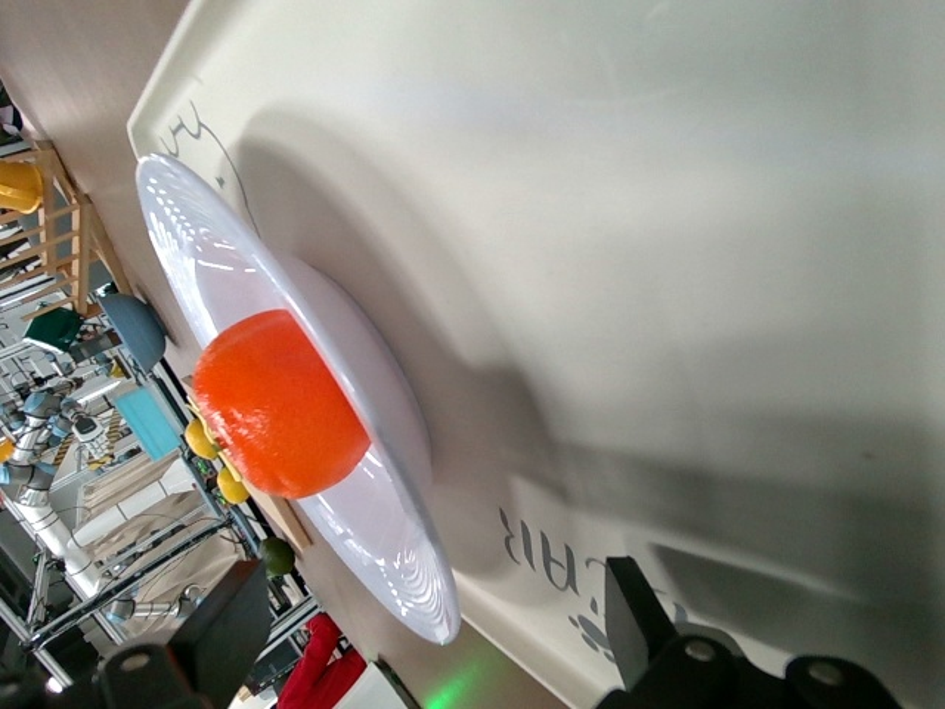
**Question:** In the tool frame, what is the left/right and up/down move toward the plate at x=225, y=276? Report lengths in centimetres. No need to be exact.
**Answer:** The in-plane displacement from the gripper axis to the plate at x=225, y=276 amounts to 10 centimetres to the left and 8 centimetres up.

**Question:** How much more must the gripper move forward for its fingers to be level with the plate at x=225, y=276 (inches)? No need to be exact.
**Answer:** Estimated 4 inches.

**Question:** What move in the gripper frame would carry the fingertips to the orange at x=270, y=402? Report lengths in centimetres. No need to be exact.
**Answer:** Move the gripper 6 centimetres to the left, 4 centimetres up and 4 centimetres forward.

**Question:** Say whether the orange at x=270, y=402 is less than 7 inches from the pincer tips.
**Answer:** yes

